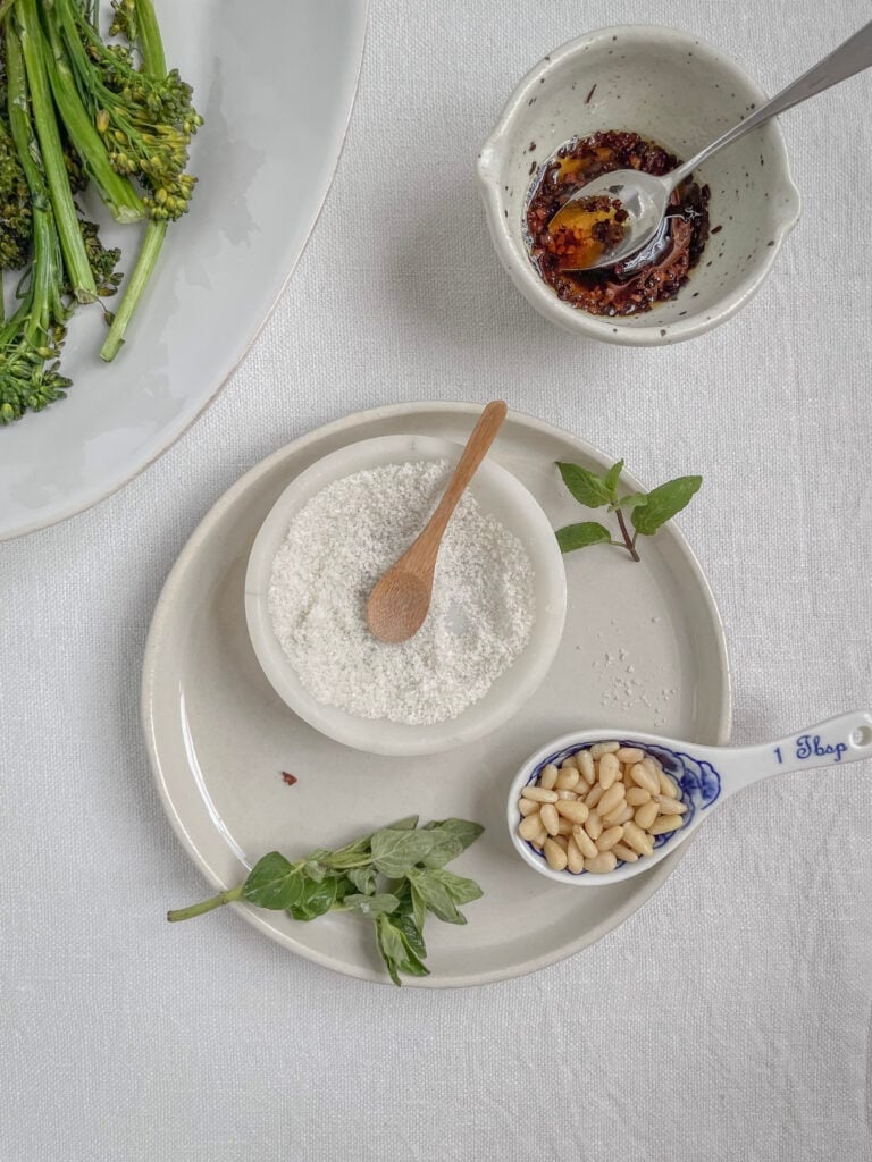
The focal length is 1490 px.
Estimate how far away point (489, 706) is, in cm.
47.2
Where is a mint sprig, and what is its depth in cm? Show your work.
Pixel: (369, 886)
Edges: (166, 915), (474, 880)
Apparent span = √((474 - 166)² + (915 - 880)²) = 310 px
Actual span ≈ 9.9 cm
Distance from the camera = focal length · actual span / apparent span = 1490 · 9.9 / 310 = 47.6 cm
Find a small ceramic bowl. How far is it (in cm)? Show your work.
Pixel: (671, 117)
Edges: (538, 64), (762, 280)
Apparent span = √((762 - 538)² + (280 - 64)²) = 311 px
Actual span ≈ 9.7 cm
Distance from the camera = focal length · actual span / apparent span = 1490 · 9.7 / 311 = 46.5 cm
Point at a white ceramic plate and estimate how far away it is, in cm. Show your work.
Pixel: (346, 789)
Edges: (151, 761), (723, 664)
Apparent span = √((723 - 151)² + (761 - 664)²) = 580 px
Actual span ≈ 19.1 cm
Distance from the camera = focal length · actual span / apparent span = 1490 · 19.1 / 580 = 49.1 cm
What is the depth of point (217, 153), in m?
0.47
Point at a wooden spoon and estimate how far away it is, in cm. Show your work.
Pixel: (420, 558)
Edges: (380, 639), (501, 400)
Apparent span = √((501 - 380)² + (639 - 400)²) = 268 px
Actual span ≈ 8.4 cm
Distance from the camera = focal length · actual span / apparent span = 1490 · 8.4 / 268 = 46.7 cm
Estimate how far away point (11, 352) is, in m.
0.45
